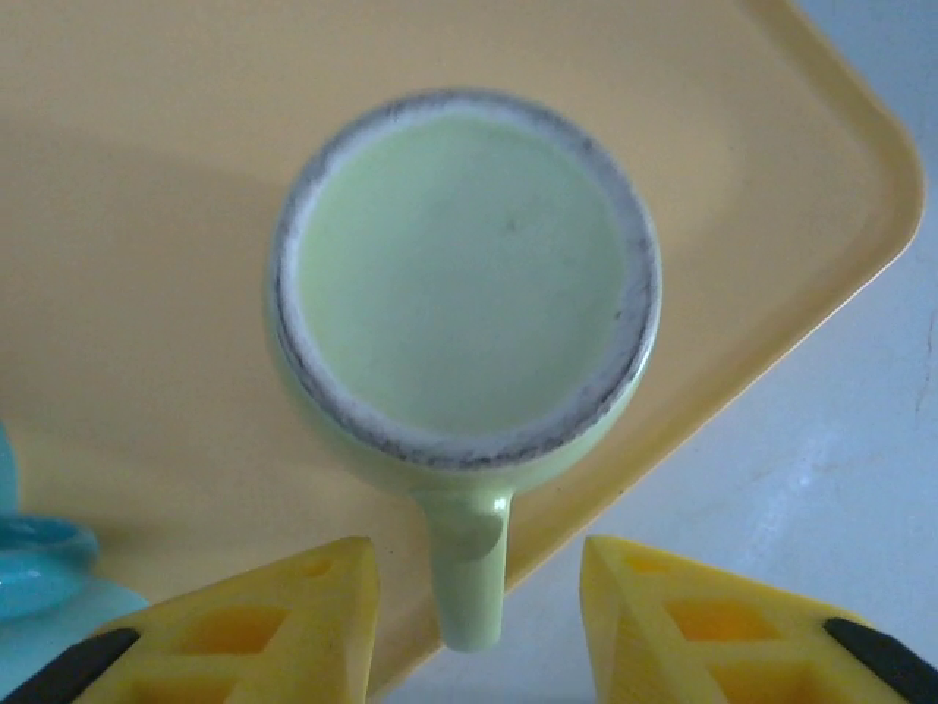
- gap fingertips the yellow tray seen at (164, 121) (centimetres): 17.8
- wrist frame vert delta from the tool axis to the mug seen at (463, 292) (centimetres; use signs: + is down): -4.2
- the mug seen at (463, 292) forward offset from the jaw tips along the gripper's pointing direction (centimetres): 1.4
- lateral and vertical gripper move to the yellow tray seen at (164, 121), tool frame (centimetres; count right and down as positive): [-10.3, -5.9]
